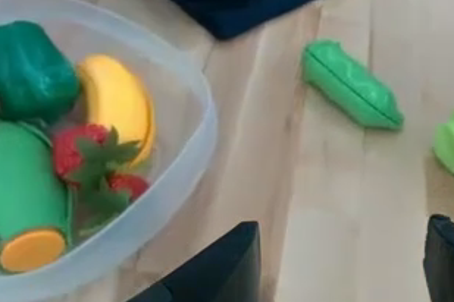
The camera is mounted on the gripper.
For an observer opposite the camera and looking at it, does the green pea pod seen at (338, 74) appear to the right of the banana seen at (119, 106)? no
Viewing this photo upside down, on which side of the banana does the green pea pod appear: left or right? left
